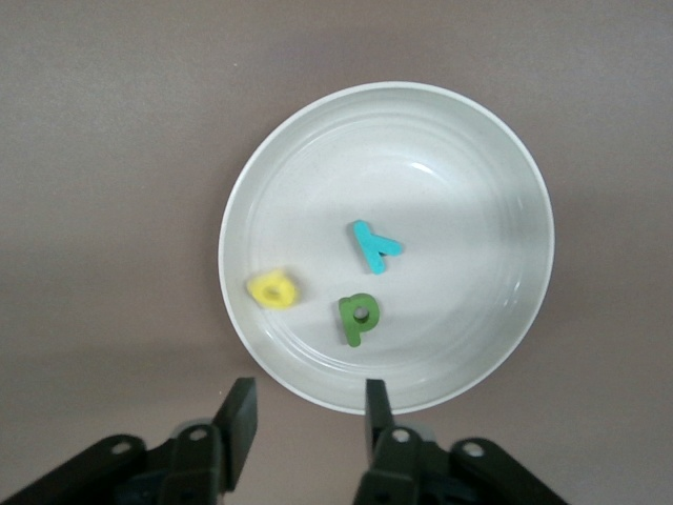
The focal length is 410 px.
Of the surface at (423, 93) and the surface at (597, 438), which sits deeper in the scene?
surface at (597, 438)
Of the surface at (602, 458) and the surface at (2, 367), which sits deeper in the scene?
surface at (602, 458)
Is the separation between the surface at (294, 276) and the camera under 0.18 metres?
no
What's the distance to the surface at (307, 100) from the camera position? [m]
0.237
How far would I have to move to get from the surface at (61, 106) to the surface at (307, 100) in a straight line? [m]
0.138
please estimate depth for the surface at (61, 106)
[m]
0.226
